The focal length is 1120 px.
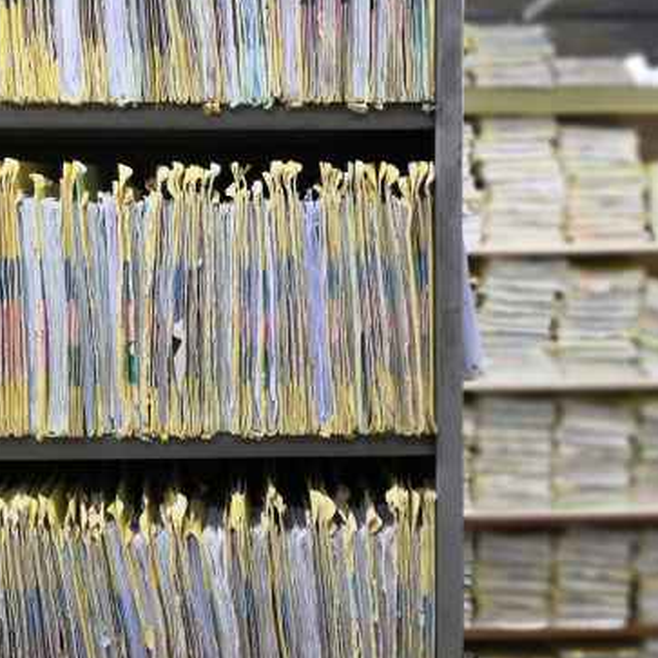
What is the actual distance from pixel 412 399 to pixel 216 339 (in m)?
0.27

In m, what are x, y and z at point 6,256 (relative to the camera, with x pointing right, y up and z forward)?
(-0.42, 0.09, 1.43)

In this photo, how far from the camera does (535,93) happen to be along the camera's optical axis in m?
3.70

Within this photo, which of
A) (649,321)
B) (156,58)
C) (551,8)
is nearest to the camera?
(156,58)

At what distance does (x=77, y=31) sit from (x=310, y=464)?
2.45ft

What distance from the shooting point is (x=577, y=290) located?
3736mm

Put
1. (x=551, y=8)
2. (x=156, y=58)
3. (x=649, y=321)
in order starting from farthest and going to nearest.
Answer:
1. (x=551, y=8)
2. (x=649, y=321)
3. (x=156, y=58)

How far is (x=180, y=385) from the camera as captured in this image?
146 centimetres

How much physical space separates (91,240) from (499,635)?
273 centimetres

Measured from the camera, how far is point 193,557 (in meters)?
1.47

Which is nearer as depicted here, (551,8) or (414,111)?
(414,111)

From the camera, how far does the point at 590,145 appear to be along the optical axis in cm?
373

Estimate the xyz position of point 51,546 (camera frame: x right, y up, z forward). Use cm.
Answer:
(-36, -28, 146)

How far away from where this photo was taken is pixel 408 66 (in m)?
1.45

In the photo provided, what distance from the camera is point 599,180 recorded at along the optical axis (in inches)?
145

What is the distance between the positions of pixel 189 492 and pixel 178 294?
32 cm

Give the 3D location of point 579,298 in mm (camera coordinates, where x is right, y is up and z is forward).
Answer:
(831, 105, 3731)

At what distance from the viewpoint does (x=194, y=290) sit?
146 cm

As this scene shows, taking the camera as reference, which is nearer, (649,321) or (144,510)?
(144,510)

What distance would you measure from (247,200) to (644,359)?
259 centimetres

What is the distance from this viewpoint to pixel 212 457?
1559 millimetres

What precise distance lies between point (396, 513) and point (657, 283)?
2496 millimetres

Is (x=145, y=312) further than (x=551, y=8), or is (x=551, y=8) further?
(x=551, y=8)
